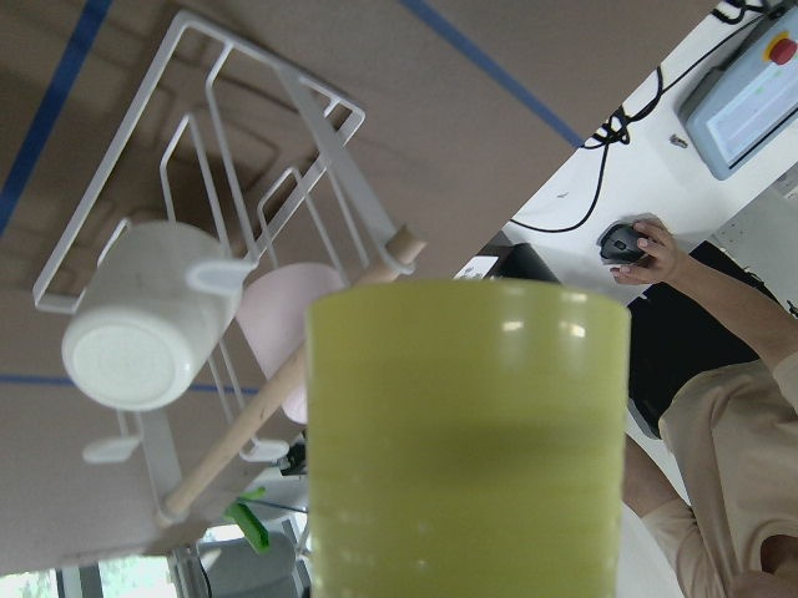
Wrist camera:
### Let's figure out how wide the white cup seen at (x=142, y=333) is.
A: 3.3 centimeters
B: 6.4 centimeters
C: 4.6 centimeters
B

